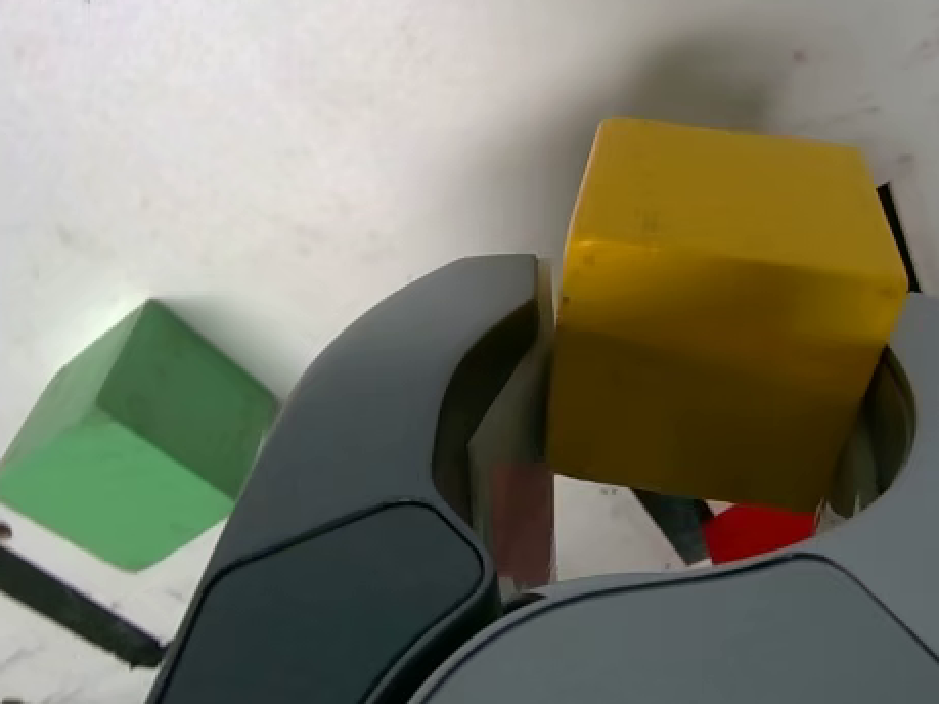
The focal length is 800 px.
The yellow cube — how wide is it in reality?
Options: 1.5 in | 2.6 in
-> 1.5 in
